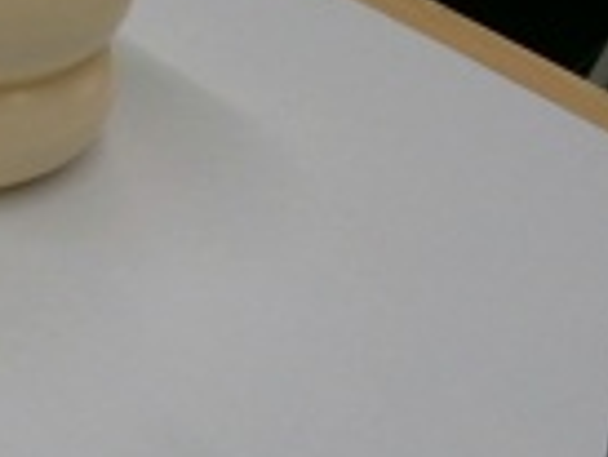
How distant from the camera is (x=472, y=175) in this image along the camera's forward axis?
0.35 m

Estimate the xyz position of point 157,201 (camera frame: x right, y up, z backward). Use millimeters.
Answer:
(-43, 7, -279)

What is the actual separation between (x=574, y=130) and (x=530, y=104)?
0.02 m

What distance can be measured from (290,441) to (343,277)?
68mm

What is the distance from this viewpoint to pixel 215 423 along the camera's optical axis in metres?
0.22

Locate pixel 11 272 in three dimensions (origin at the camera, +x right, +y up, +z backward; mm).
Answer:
(-74, -11, -237)

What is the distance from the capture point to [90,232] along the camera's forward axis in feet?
0.85

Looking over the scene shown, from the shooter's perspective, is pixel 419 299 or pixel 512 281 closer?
pixel 419 299

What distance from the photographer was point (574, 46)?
2.04 meters

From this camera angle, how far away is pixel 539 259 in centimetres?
31.7

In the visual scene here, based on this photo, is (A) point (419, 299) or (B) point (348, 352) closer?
(B) point (348, 352)

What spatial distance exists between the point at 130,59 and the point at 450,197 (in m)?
0.12

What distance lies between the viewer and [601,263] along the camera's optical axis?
327 millimetres

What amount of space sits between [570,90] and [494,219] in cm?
18.8

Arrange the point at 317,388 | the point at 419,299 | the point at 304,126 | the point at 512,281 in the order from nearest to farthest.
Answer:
the point at 317,388, the point at 419,299, the point at 512,281, the point at 304,126

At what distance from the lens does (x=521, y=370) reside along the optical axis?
0.885 feet

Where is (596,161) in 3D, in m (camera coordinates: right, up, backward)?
(0.109, 0.024, -0.385)

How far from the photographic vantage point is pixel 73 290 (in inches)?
9.41

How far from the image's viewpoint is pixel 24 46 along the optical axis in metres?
0.23

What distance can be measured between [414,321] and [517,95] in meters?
0.17

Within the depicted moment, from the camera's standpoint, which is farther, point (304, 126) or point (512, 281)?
point (304, 126)

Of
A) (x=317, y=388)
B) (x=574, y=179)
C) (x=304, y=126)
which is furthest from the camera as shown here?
(x=574, y=179)
